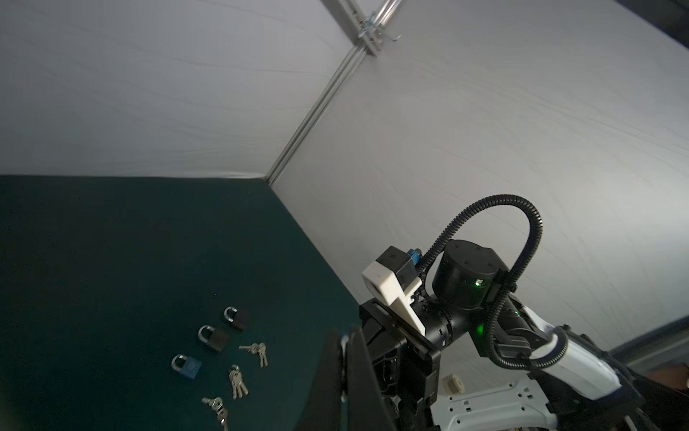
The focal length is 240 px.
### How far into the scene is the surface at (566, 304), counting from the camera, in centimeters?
That's 60 cm.

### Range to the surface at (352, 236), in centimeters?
Roughly 85 cm.

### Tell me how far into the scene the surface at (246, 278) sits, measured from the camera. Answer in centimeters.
Its depth is about 57 cm.

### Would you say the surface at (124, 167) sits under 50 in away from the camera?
Yes

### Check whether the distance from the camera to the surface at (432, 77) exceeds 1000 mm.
No

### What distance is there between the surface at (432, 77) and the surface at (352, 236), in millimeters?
It comes to 520 mm.

